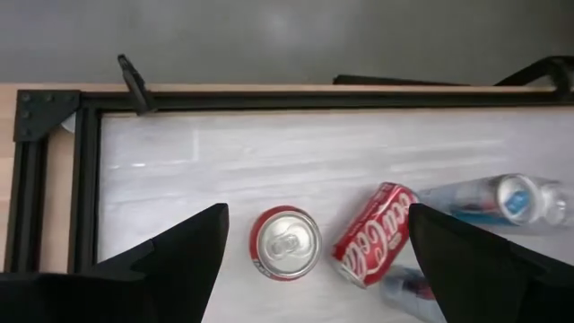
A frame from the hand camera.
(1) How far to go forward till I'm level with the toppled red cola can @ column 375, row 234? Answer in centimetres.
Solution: 17.8 cm
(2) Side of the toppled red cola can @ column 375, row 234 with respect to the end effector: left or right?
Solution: Right
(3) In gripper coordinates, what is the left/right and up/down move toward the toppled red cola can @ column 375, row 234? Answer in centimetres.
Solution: 8.4 cm right, then 12.7 cm down
